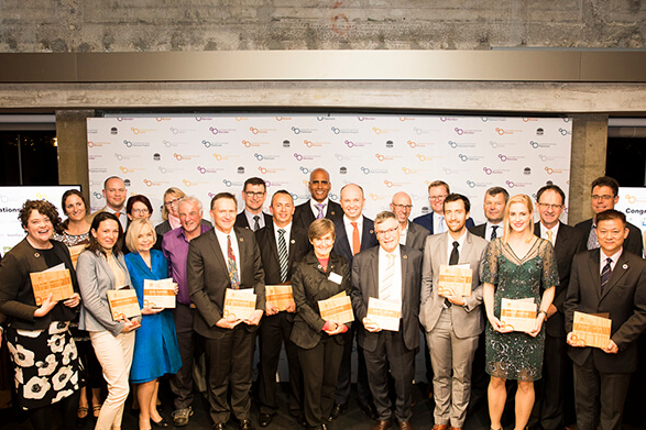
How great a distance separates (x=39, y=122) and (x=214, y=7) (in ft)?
7.55

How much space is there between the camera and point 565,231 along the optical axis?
3.57 meters

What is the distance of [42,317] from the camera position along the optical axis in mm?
3000

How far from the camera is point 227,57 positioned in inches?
179

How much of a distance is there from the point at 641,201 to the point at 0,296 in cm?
522

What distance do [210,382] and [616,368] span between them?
287cm

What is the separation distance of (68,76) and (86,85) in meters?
0.17

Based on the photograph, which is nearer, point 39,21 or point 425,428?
point 425,428

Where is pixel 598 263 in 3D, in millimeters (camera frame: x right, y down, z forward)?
(1860, 328, 3067)

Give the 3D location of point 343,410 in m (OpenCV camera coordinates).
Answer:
(0.18, 1.68, 3.92)

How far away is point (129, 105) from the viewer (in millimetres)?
4733

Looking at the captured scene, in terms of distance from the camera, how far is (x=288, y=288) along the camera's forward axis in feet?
11.6

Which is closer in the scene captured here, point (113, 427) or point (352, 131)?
point (113, 427)

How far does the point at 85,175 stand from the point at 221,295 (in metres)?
2.72

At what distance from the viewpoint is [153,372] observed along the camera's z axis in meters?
3.40

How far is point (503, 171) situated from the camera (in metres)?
4.81

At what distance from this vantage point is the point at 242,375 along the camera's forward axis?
3.52 m

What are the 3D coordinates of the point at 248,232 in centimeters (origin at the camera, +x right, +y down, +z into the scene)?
(-57, 14, 354)

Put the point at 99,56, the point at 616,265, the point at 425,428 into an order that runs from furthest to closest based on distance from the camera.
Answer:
the point at 99,56 → the point at 425,428 → the point at 616,265

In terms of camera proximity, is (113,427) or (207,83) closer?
(113,427)

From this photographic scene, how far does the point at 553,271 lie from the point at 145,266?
286 centimetres

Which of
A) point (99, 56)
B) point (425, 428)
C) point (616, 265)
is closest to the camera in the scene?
point (616, 265)

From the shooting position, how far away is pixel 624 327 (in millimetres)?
2980
